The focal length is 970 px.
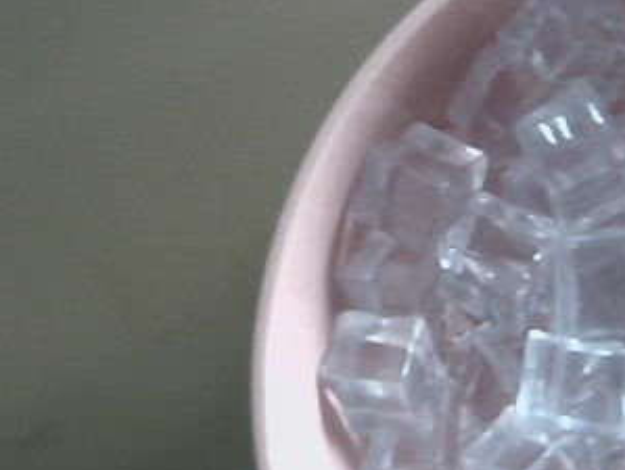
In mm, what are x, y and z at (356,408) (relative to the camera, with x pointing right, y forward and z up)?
(10, 232, -41)

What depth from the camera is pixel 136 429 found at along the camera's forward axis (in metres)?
0.298

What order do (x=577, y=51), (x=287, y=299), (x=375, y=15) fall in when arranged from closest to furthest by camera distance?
1. (x=287, y=299)
2. (x=577, y=51)
3. (x=375, y=15)

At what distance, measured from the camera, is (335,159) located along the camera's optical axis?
0.201m

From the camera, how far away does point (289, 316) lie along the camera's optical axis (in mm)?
205

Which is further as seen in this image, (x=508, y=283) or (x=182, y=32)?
(x=182, y=32)

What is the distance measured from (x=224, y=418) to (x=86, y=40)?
123 millimetres

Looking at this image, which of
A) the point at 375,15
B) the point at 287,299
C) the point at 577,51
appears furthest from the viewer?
the point at 375,15

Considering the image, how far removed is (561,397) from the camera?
0.220 meters

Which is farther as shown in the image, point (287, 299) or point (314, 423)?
point (314, 423)

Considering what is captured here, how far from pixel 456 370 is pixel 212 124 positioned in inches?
4.33

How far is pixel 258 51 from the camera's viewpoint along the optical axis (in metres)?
0.291

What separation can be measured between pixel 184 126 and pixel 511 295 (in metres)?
0.118

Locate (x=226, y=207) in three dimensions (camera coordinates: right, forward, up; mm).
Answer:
(-26, 293, 8)

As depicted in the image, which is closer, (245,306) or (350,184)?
(350,184)

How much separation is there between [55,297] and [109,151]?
4.7cm

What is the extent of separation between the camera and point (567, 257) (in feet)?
0.731

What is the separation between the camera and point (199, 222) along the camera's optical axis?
0.294 m

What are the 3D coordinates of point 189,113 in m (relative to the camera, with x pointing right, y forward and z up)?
(-0.038, 0.294, 0.037)

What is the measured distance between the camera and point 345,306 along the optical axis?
0.771ft

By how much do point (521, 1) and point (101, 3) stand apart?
0.460 ft

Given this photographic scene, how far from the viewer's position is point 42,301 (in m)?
0.300

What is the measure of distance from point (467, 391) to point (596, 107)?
0.074m
